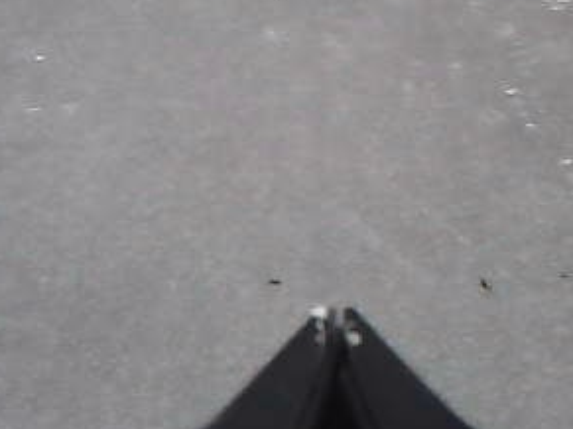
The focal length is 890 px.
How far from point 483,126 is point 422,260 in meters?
0.09

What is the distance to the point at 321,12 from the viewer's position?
0.48 m

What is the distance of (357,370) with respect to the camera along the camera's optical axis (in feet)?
0.36

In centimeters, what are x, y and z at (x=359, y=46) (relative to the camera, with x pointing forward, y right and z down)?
(44.6, 3.7, -8.5)

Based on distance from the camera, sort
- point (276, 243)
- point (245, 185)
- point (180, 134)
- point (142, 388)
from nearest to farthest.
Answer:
point (142, 388)
point (276, 243)
point (245, 185)
point (180, 134)

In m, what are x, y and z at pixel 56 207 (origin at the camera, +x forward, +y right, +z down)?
(0.349, -0.088, -0.003)

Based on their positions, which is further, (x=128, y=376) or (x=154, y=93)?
(x=154, y=93)

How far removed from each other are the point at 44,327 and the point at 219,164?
10.3cm

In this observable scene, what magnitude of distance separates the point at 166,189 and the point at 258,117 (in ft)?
0.21

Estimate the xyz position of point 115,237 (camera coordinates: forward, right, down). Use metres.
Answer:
(0.334, -0.063, 0.008)

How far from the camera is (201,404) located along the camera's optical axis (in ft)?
0.89

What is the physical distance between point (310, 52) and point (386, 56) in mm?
38

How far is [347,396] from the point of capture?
10.6 centimetres

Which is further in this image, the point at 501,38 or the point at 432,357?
the point at 501,38

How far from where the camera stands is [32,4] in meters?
0.49

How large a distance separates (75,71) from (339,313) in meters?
0.21

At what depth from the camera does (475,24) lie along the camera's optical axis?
1.510 ft

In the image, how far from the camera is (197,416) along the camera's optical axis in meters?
0.27

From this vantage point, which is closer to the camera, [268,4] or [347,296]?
[347,296]

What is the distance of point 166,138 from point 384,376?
0.29 meters

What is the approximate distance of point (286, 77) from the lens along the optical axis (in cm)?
42.2

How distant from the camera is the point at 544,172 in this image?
356mm

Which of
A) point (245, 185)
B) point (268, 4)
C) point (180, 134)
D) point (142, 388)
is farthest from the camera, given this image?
point (268, 4)
